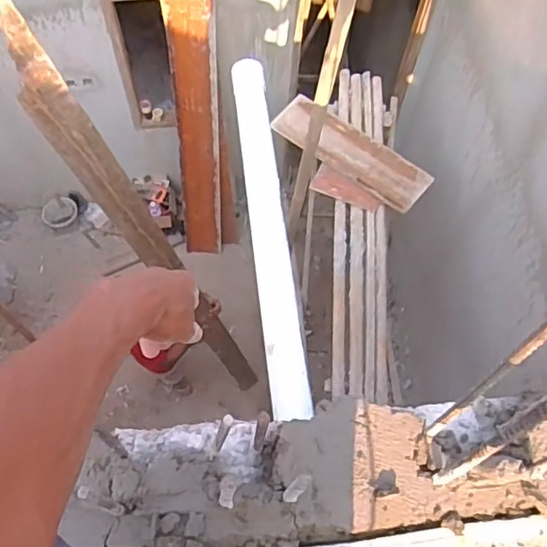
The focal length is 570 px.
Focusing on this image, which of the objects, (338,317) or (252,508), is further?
(338,317)

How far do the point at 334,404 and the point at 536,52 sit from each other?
2.302 m

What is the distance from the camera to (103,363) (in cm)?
36.2

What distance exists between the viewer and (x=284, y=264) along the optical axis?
1.160 meters

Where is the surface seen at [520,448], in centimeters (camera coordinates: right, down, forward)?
(29.0, 20.7, 67.6)

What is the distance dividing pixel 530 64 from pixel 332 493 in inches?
94.47

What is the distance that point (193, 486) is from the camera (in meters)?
0.643

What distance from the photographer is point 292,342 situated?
107.1 cm

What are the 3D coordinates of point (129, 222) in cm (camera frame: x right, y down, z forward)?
(-56.6, -20.0, 219.0)

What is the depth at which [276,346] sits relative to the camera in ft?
3.532

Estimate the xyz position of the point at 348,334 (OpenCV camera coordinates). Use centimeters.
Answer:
(34.7, 28.7, 266.9)

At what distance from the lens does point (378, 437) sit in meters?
0.676

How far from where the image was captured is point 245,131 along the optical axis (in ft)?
4.172

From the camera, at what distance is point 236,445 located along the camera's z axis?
2.343 feet

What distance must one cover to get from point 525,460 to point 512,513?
6.2 centimetres

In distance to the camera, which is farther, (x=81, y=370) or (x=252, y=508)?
(x=252, y=508)

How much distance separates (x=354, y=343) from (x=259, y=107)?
155.6cm

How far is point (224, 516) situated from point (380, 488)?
179mm

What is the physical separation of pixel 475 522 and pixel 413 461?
9.0 centimetres

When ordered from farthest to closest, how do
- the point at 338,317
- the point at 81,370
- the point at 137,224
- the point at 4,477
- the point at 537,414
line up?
1. the point at 338,317
2. the point at 137,224
3. the point at 537,414
4. the point at 81,370
5. the point at 4,477

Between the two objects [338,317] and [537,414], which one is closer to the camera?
[537,414]

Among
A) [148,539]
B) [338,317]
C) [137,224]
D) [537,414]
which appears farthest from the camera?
[338,317]

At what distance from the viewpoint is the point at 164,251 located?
8.009 ft
